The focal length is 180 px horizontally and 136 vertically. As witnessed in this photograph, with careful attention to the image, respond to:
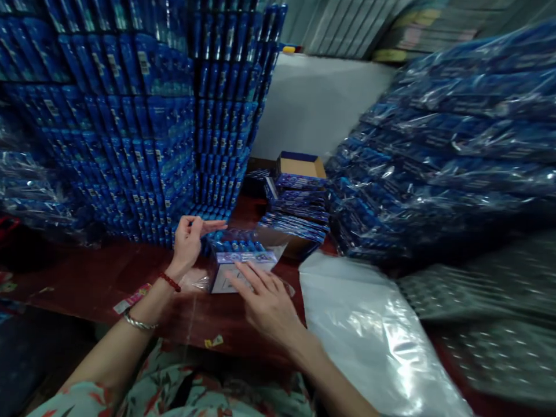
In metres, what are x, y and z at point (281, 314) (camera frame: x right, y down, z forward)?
(0.003, 0.200, 0.280)

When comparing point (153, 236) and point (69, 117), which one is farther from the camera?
point (153, 236)

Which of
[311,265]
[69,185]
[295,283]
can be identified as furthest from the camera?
[311,265]

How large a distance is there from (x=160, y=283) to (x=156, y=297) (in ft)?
0.083

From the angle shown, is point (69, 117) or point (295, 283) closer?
point (69, 117)

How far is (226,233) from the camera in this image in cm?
45.4

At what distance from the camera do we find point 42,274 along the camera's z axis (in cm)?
29.1

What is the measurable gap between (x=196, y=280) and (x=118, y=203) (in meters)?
0.344

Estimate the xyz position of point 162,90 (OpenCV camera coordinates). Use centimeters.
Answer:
(-15.3, -22.1, 21.5)

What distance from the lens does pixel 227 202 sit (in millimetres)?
561

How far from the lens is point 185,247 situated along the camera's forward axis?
0.276 metres

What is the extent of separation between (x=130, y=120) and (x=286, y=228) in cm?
49.1

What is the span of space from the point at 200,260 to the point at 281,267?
0.820ft

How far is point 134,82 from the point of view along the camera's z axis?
180mm

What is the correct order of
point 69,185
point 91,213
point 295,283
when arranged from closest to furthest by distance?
point 69,185 → point 91,213 → point 295,283

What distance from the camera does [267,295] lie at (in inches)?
11.17

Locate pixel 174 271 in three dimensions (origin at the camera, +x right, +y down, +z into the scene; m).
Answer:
(-0.162, 0.138, 0.265)

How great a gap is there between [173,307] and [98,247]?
309mm

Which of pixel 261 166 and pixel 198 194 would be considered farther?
pixel 261 166

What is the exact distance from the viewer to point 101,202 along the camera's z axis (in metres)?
0.317

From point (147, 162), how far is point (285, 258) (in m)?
0.559

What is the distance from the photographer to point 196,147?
0.412 m

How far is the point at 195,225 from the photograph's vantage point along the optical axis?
0.303m
